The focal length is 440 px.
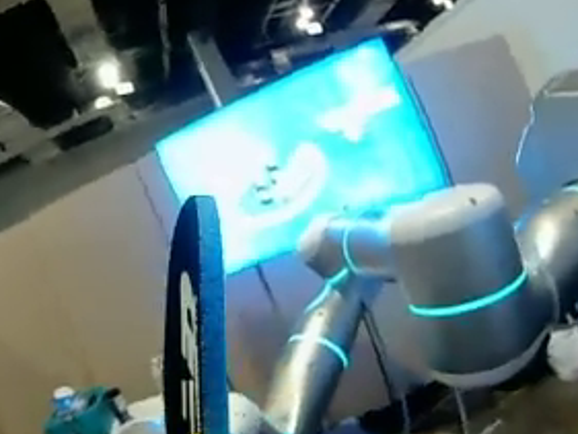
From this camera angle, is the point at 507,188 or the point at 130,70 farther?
the point at 130,70

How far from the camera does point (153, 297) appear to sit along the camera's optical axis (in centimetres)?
224.2

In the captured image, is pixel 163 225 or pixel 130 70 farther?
pixel 130 70

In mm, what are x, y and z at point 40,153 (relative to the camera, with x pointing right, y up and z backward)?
(-4510, 1297, -7032)

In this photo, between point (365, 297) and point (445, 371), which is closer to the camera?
point (445, 371)

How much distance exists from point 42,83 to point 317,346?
21.901 feet

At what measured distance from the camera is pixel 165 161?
1.780m

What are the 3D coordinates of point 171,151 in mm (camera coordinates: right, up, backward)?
(-483, 283, -1767)

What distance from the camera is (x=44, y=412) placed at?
7.078ft

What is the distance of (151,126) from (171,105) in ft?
1.774

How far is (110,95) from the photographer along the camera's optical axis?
6778mm

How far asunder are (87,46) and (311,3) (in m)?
3.711

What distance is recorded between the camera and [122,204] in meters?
2.239

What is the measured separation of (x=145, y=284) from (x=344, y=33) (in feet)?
22.746

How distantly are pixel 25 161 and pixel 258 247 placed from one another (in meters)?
7.264

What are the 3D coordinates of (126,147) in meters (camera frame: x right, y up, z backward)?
(-2.935, 1.340, -7.541)

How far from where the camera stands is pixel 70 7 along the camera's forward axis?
461.1 centimetres

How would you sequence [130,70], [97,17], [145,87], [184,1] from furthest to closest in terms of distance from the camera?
1. [145,87]
2. [130,70]
3. [184,1]
4. [97,17]

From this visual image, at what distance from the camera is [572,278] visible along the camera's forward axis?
38.9 centimetres

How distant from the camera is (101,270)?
2.230 meters

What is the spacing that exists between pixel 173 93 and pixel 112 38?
194.5 cm

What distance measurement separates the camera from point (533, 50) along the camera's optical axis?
2205 mm

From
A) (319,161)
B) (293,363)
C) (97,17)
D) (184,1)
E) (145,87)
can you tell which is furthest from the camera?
(145,87)
